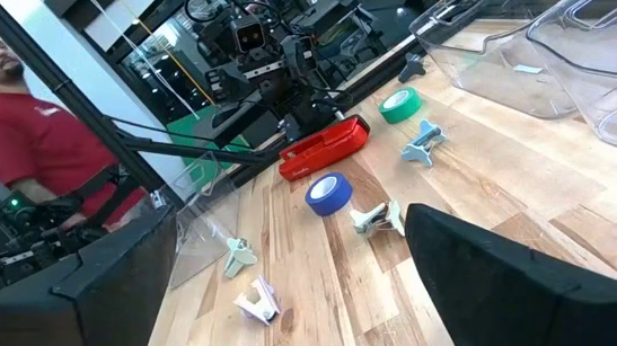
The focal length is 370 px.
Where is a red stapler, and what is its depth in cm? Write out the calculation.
Location: (335, 143)
Edges: (279, 170), (368, 126)
Span in pixels = √((368 − 279)² + (170 − 126)²) = 99 px
Actual span ≈ 17.0 cm
Depth = focal length × actual span ÷ span in pixels = 370 × 17.0 ÷ 99 = 63.5 cm
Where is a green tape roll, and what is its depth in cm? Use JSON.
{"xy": [399, 106], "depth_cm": 55.1}
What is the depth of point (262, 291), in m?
0.412
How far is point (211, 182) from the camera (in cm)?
81.1
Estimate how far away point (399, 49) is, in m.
0.775
